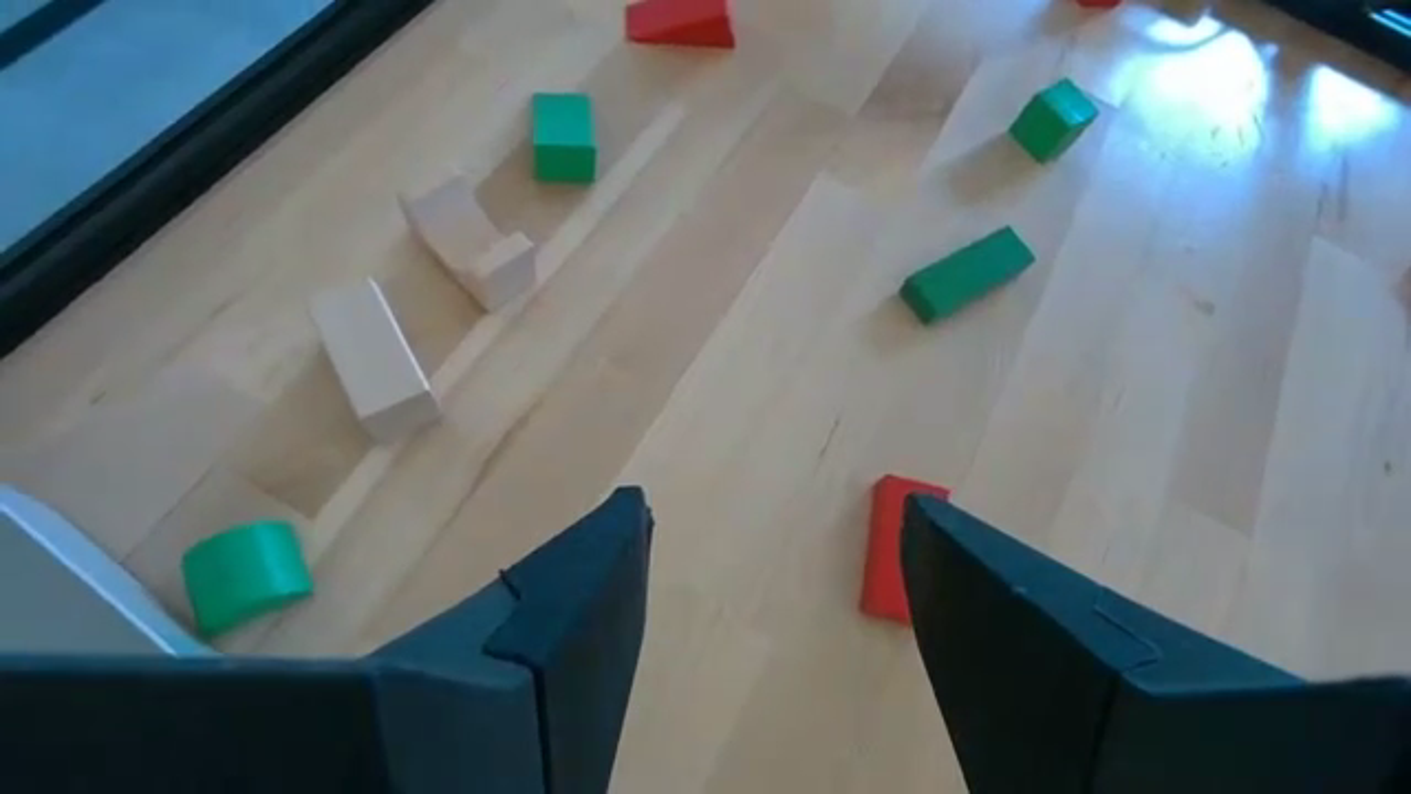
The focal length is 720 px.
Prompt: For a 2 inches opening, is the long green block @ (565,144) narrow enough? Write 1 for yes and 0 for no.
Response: 1

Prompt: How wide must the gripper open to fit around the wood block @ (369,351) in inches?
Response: 1.1 inches

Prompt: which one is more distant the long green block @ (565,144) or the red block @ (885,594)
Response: The long green block

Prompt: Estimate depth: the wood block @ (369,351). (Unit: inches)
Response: 11.4 inches

